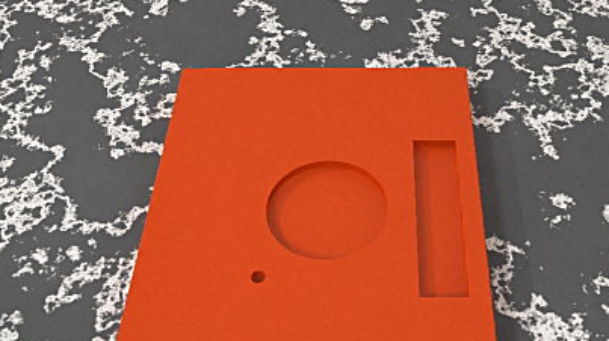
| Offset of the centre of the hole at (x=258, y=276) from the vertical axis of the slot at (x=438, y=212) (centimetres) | 8.4 |
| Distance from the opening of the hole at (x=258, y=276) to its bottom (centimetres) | 0.3 |
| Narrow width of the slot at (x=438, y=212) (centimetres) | 2.0 |
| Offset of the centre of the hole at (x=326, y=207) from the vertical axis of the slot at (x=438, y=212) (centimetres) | 5.0 |
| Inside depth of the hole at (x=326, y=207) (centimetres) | 0.4 |
